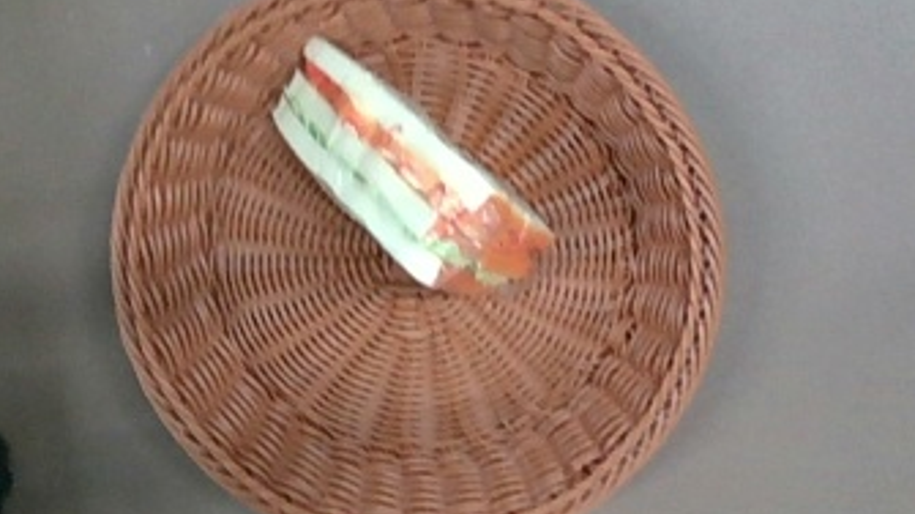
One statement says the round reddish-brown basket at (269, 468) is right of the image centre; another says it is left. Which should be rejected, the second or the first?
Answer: the first
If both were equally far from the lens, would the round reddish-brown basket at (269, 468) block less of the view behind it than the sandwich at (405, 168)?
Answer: no
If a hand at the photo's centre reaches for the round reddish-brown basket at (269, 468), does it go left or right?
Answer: left
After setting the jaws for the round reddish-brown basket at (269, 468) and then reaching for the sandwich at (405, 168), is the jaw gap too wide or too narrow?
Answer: too wide
